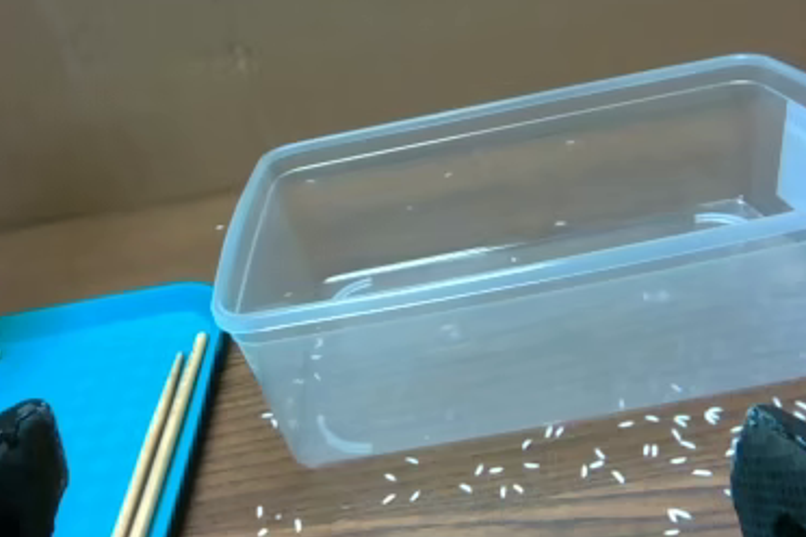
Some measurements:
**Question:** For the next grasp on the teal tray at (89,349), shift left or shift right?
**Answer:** Looks like left.

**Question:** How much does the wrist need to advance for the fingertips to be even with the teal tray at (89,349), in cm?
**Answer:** Roughly 30.1 centimetres ahead of the tips.

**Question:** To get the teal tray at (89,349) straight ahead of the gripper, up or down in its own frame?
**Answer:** Go down.

